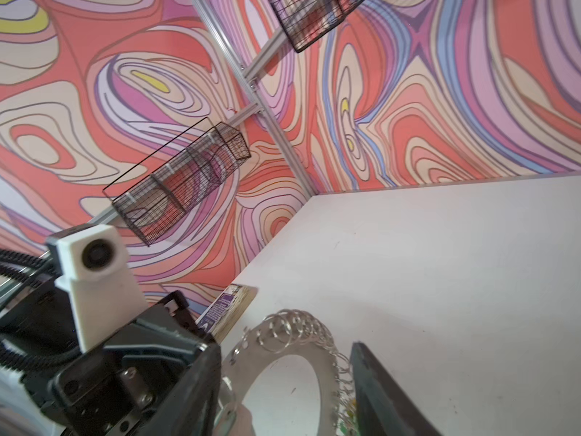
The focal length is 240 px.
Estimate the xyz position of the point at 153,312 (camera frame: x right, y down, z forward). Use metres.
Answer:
(-0.103, 0.066, 0.181)

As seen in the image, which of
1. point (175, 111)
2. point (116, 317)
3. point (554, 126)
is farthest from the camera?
point (175, 111)

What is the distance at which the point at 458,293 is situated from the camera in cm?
35.1

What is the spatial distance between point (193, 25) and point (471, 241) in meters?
0.90

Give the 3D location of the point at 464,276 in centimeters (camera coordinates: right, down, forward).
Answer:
(25.6, 8.0, 36.6)

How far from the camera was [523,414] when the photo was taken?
0.759ft

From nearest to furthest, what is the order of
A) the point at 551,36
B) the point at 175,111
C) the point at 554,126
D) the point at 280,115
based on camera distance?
1. the point at 551,36
2. the point at 554,126
3. the point at 175,111
4. the point at 280,115

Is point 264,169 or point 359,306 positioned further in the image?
point 264,169

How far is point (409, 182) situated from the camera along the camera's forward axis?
25.92 inches

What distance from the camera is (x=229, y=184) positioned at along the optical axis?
0.81m

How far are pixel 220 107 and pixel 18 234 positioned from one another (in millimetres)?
597

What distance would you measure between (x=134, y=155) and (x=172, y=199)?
15.1 cm

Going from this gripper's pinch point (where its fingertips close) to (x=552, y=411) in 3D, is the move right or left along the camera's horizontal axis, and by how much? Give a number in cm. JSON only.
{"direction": "right", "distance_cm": 23.5}

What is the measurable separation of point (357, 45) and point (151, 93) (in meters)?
0.56

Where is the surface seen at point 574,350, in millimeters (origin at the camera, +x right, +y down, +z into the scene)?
(277, 120, 245)

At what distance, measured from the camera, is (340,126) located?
70.1cm

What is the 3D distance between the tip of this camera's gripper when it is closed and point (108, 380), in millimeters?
147

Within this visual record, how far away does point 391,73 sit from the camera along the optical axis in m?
0.52

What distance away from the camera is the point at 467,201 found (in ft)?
1.57

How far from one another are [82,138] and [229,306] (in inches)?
21.30

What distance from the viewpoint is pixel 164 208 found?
68.1 cm

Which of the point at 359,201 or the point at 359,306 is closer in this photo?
the point at 359,306

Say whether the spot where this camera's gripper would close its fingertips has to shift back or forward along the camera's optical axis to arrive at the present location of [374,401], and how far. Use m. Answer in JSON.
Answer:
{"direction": "back", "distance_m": 0.017}

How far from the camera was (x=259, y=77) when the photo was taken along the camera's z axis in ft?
2.65

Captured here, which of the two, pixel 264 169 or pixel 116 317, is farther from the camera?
pixel 264 169

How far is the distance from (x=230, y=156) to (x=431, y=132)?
0.55 m

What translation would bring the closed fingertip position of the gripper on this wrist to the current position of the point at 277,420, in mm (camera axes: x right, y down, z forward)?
(-17, 223, 257)
